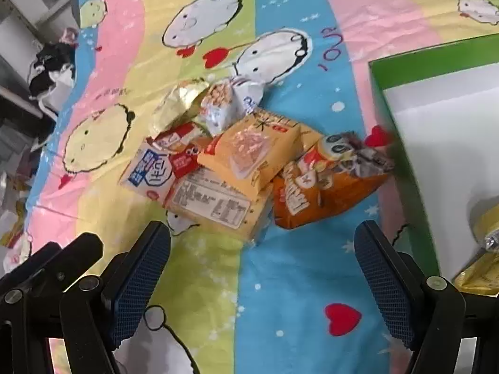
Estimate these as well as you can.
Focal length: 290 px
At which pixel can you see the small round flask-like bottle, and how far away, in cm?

not in view

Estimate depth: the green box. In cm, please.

19.9cm

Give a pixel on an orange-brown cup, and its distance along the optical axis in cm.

no orange-brown cup in this image

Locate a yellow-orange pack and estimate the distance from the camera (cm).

<252, 150>, 24.5cm

